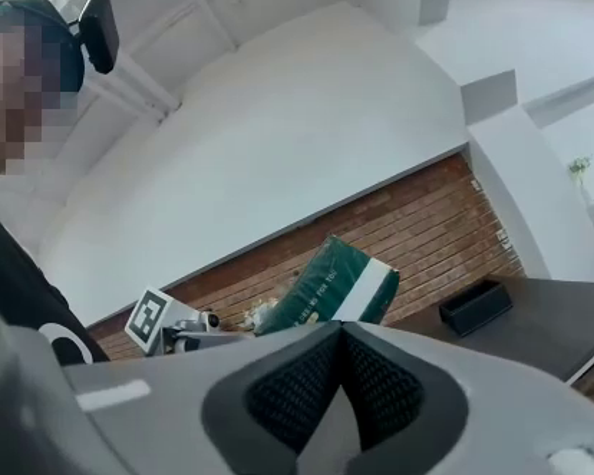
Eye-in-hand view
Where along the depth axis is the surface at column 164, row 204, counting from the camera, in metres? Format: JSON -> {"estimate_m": 1.44}
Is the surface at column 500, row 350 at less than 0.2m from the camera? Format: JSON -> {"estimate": false}
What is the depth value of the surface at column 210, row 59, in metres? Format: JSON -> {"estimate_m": 1.54}
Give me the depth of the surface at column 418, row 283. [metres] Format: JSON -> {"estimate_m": 0.96}
